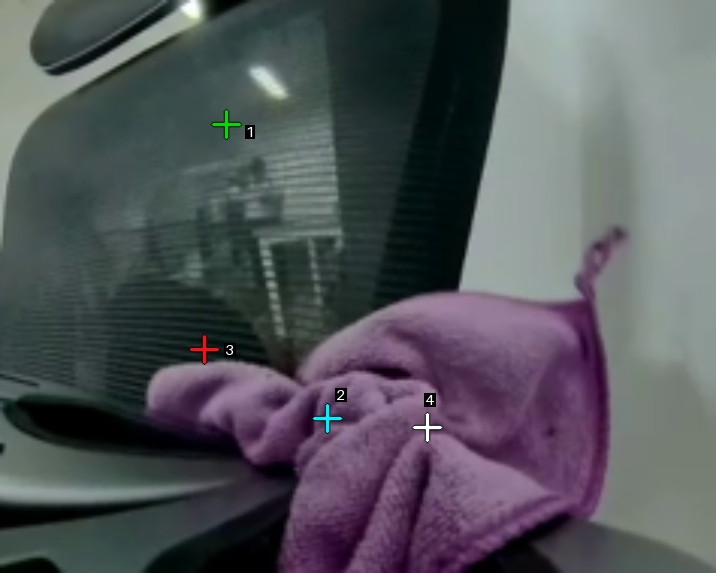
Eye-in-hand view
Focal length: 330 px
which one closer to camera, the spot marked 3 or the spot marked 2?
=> the spot marked 2
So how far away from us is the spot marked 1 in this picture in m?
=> 0.191 meters
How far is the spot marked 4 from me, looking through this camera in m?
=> 0.065 meters
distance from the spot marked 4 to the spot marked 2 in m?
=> 0.024 meters
